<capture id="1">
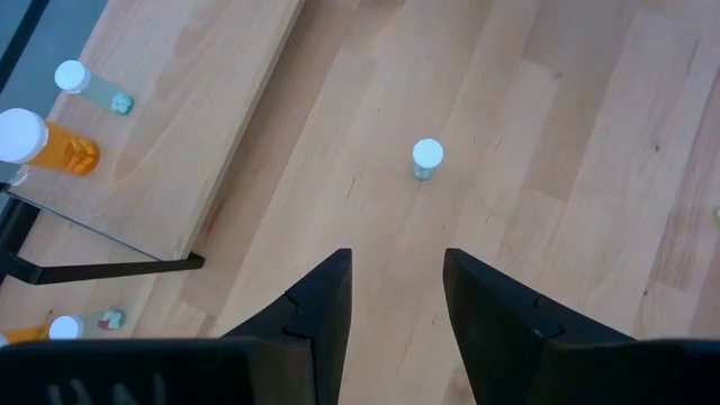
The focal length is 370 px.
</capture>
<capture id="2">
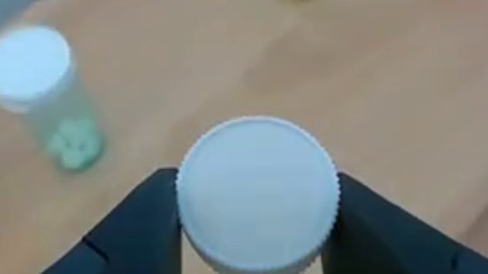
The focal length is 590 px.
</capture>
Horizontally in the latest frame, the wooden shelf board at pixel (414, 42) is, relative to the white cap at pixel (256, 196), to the right.
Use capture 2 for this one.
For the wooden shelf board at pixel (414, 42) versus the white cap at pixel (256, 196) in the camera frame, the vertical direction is up.
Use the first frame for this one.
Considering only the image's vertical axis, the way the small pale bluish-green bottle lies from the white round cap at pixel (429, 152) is up.
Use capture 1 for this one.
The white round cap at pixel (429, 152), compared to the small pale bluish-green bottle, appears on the right side in the image.
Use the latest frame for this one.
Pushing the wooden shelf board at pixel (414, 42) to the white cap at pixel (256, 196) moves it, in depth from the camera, closer
